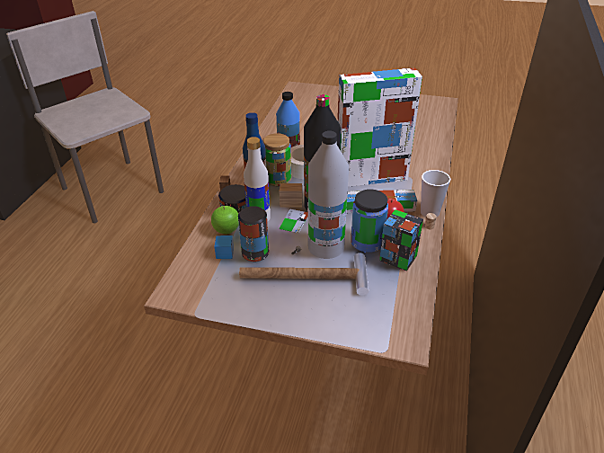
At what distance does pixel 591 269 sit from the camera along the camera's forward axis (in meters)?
0.860

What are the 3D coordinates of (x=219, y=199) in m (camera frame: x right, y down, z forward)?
(-0.217, -0.073, 1.455)

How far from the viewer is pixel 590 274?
860 mm

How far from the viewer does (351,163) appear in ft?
4.909

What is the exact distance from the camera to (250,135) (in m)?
1.408

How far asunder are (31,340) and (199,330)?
26.26 inches

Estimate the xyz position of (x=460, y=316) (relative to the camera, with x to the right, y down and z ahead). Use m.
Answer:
(0.634, 0.361, 2.253)

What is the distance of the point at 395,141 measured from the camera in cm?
147.7

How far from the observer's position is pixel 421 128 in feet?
5.875

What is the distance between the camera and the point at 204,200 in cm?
286.1

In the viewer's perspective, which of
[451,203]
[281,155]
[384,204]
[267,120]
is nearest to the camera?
[384,204]

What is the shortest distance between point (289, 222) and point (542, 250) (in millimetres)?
588

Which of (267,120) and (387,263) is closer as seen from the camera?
(387,263)

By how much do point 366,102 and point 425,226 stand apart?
1.119 feet

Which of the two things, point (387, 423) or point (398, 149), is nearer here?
point (398, 149)

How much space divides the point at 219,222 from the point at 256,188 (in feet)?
0.403

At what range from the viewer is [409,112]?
1.428 metres
